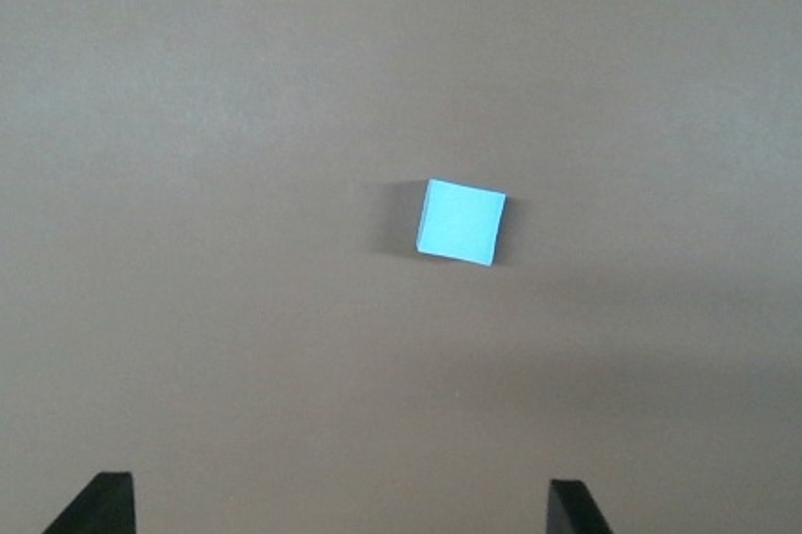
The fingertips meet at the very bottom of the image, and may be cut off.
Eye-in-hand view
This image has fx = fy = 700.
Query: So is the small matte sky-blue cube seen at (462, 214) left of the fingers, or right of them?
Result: Right.
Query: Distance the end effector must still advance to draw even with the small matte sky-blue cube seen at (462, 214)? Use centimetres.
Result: 41.1 cm.
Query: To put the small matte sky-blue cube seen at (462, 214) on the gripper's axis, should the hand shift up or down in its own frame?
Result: Up.
